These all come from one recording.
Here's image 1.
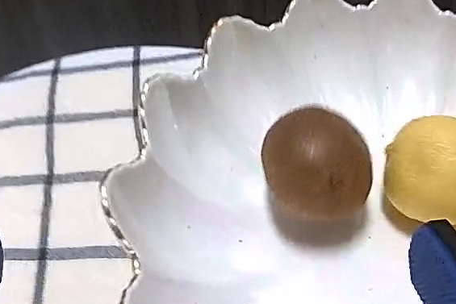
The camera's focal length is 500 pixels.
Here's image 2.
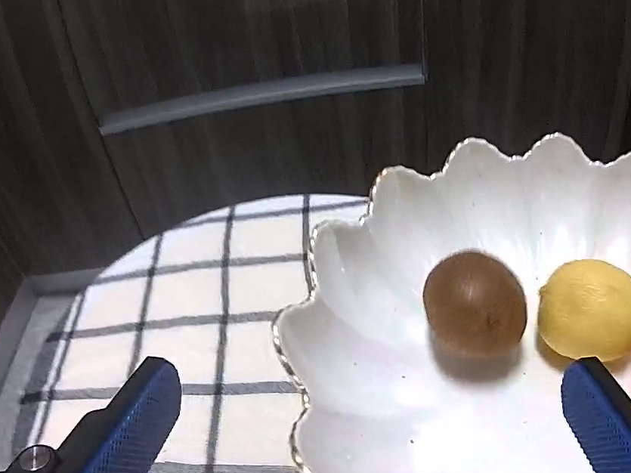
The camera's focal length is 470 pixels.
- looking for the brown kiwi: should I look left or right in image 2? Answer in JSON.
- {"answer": "right"}
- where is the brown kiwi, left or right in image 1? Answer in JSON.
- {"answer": "right"}
